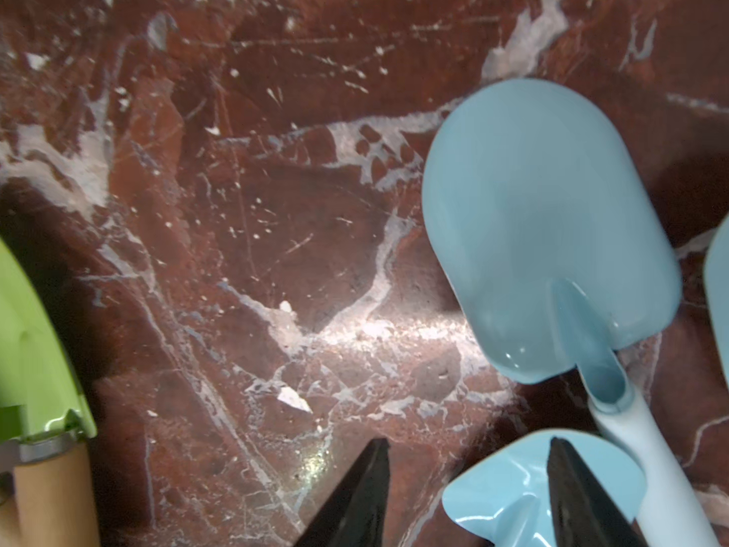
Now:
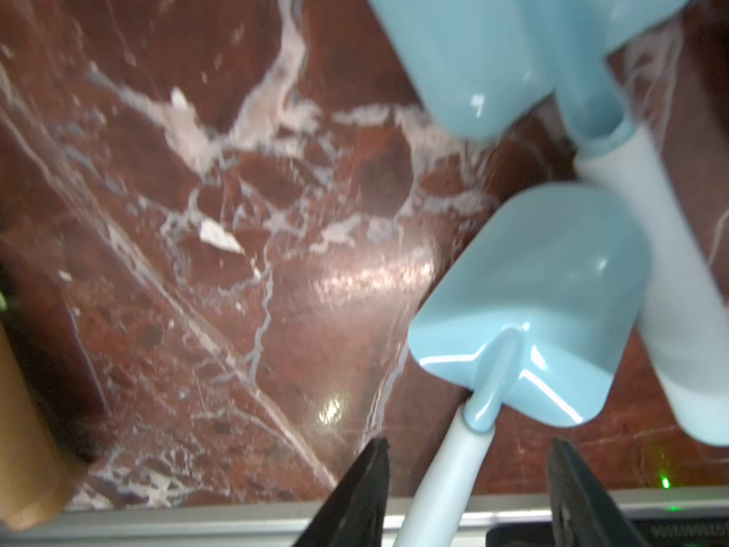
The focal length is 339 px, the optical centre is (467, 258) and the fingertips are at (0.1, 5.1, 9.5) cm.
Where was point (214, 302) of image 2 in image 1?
[277, 446]
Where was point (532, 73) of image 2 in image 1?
[560, 350]
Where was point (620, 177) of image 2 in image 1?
[623, 432]
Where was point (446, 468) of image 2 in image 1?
out of view
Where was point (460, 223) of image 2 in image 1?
[494, 411]
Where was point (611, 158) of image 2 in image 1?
[617, 418]
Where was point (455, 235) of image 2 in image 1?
[489, 418]
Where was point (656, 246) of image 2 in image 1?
[649, 475]
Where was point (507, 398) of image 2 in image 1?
out of view
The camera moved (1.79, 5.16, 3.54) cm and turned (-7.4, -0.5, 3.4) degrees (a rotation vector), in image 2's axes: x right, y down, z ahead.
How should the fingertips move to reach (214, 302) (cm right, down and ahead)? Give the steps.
Same point in image 1: (277, 446)
Lens distortion: small, but non-square pixels can throw off triangulation
Depth by eye ≈ 13.9 cm
Right of the camera = (x - centre x) * depth / focal length = (214 - 467) * 13.9 / 339 = -10.4 cm
Down from the camera = (y - centre y) * depth / focal length = (302 - 258) * 13.9 / 339 = 1.8 cm
Offset = (right, down, depth) - fingertips = (-10.4, 1.8, 13.9) - (0.1, 5.1, 9.5) = (-10.5, -3.3, 4.4) cm
If I closed now, would that point be between the fingertips? no
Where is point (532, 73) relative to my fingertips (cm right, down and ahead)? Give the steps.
Same point in image 1: (560, 350)
Lens distortion: small, but non-square pixels can throw off triangulation
Depth by eye ≈ 7.7 cm
Right of the camera ≈ 1.5 cm
Down from the camera ≈ -3.9 cm
Offset = (right, down, depth) - fingertips = (1.5, -3.9, 7.7) - (0.1, 5.1, 9.5) = (1.4, -9.0, -1.8) cm
If I closed now, would that point be between the fingertips? no
